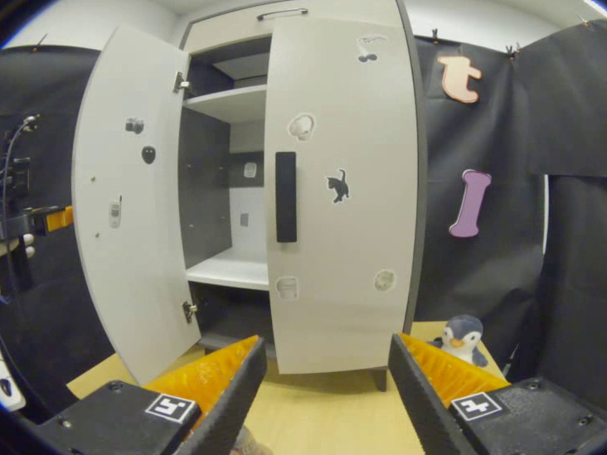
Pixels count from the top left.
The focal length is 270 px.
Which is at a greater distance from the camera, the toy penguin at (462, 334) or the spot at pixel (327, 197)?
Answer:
The toy penguin at (462, 334)
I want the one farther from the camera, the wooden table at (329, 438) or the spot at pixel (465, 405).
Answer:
The wooden table at (329, 438)
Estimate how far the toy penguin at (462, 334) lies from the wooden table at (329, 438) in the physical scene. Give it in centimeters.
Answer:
40.3 cm
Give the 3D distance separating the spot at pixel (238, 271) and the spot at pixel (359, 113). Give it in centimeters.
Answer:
45.0 cm
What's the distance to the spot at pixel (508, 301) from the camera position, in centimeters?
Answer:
88.2 cm
